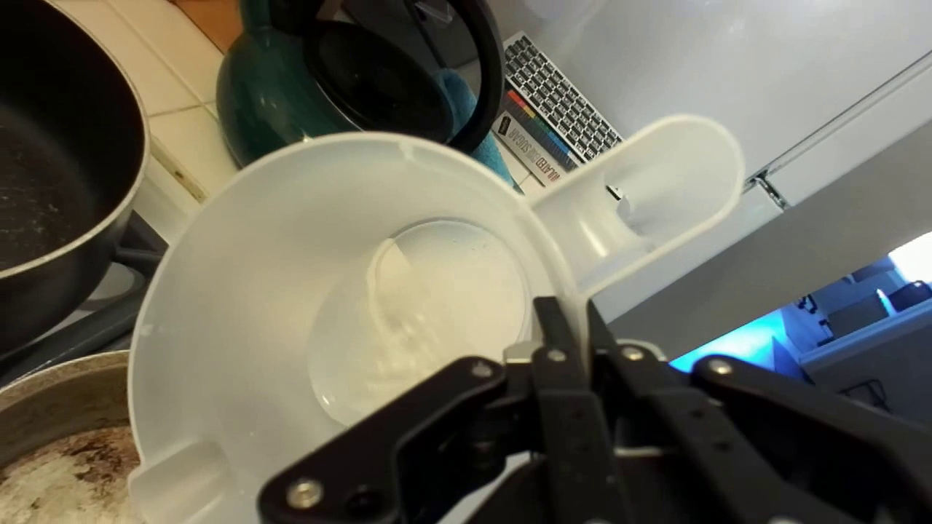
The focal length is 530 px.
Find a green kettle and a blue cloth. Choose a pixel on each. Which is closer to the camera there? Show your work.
Green kettle: pixel (315, 78), depth ≈ 39.3 cm
Blue cloth: pixel (461, 99), depth ≈ 52.0 cm
Comparison: 39.3 < 52.0
Closer to the camera: green kettle
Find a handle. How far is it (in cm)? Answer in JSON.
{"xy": [674, 169], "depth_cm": 15.1}
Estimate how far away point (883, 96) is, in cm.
84.3
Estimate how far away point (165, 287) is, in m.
0.17
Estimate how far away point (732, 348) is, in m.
3.80
